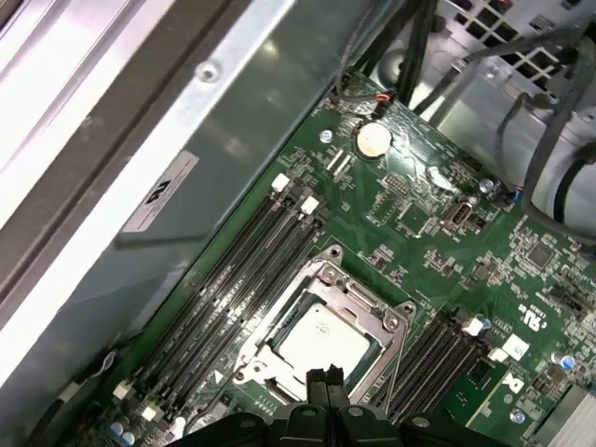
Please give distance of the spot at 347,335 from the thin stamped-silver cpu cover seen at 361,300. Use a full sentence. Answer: The direct distance between the spot at 347,335 and the thin stamped-silver cpu cover seen at 361,300 works out to 2.2 cm.
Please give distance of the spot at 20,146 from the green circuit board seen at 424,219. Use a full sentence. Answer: The direct distance between the spot at 20,146 and the green circuit board seen at 424,219 works out to 26.6 cm.
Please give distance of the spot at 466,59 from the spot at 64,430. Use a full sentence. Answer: The direct distance between the spot at 466,59 and the spot at 64,430 works out to 33.0 cm.
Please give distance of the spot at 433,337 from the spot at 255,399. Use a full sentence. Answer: The direct distance between the spot at 433,337 and the spot at 255,399 works out to 11.2 cm.
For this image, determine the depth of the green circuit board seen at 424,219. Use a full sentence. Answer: The green circuit board seen at 424,219 has a depth from the camera of 22.1 cm.
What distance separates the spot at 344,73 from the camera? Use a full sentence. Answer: The spot at 344,73 appears at a camera distance of 21.6 cm.
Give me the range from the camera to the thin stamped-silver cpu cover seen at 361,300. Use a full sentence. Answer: The z-distance from the camera to the thin stamped-silver cpu cover seen at 361,300 is 21.5 cm.
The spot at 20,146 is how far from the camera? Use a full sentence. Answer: The image puts the spot at 20,146 at a depth of 24.3 cm.
